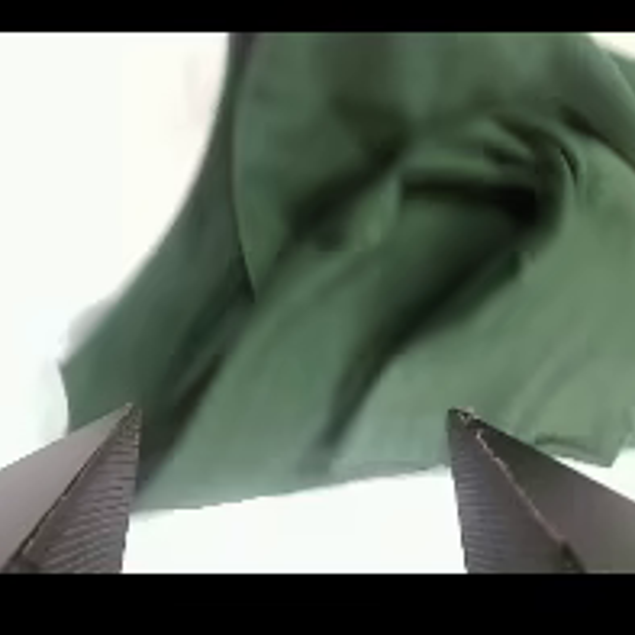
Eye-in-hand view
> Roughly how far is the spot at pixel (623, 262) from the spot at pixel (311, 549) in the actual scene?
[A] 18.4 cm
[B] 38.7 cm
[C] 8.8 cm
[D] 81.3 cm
A
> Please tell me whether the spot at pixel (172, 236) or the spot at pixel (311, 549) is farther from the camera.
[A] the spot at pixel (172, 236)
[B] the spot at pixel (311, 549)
B
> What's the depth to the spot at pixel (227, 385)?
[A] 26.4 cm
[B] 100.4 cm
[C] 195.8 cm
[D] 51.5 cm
A
